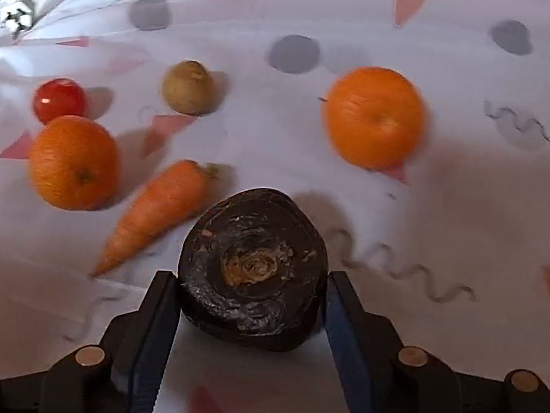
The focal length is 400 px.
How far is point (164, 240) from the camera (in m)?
0.15
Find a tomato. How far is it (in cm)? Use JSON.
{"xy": [60, 96], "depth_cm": 18.4}
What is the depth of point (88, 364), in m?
0.07
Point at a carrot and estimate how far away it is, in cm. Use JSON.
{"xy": [178, 192], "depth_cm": 14.2}
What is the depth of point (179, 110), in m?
0.19
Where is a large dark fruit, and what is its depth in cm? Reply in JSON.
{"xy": [252, 258], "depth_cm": 11.0}
